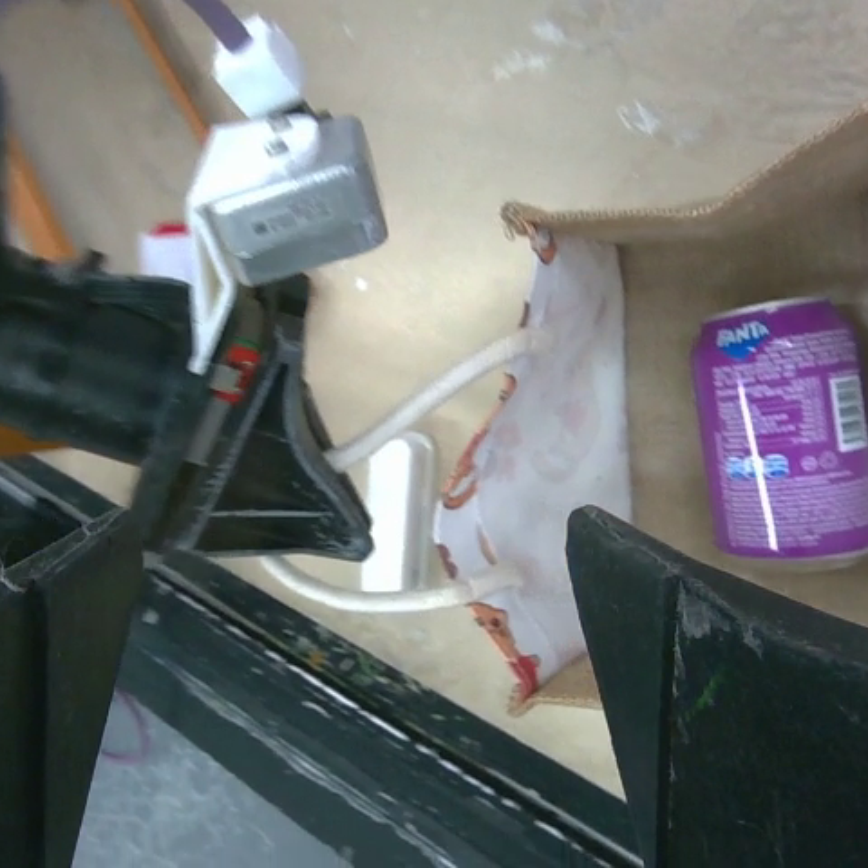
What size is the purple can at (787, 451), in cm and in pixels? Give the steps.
Real size ≈ 11.0 cm
Opposite edges: (767, 302), (802, 562)
Apparent size = √((802 - 767)² + (562 - 302)²) = 262 px
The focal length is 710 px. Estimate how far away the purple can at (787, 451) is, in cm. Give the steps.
Depth = focal length × real size / apparent size = 710 × 11.0 / 262 = 29.8 cm
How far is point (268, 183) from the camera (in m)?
0.167
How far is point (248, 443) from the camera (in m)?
0.237
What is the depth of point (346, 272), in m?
0.460
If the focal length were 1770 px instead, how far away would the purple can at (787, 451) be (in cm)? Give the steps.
Depth = focal length × real size / apparent size = 1770 × 11.0 / 262 = 74.3 cm
